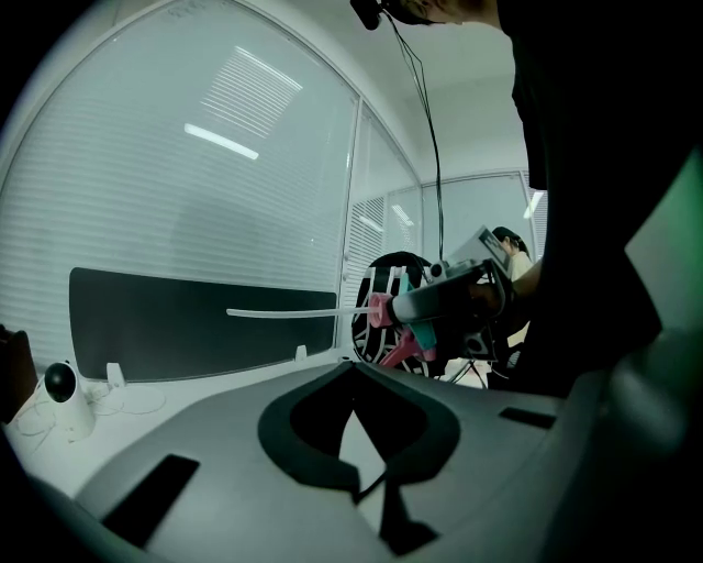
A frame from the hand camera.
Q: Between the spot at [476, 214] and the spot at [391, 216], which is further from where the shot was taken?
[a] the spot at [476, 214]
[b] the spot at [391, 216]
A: a
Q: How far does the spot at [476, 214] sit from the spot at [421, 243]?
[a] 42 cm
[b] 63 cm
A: b
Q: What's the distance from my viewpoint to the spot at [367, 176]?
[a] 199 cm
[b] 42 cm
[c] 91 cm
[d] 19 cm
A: c
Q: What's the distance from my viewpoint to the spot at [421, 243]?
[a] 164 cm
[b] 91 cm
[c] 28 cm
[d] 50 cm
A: a
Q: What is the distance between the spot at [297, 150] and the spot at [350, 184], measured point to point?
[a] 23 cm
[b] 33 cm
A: b
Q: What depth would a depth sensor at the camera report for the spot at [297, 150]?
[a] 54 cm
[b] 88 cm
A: a
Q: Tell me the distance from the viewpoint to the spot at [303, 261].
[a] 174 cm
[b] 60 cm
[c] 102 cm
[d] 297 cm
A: b
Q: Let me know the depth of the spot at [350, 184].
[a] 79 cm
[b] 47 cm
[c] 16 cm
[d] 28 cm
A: a
